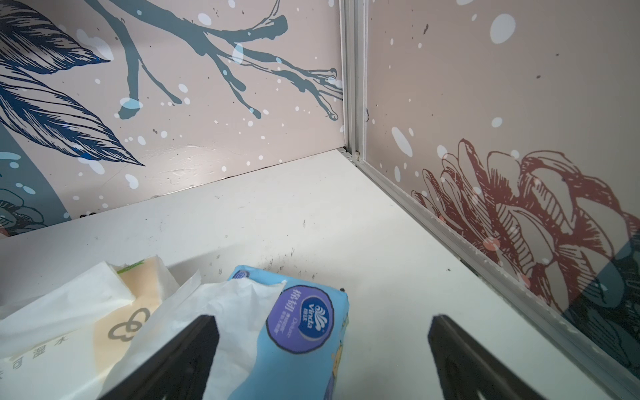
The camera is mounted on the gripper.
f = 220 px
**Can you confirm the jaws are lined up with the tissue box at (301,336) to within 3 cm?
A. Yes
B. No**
B

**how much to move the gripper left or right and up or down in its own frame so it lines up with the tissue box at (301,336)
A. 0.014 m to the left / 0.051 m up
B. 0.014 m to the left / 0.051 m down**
B

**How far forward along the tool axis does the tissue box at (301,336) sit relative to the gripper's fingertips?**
0.029 m.

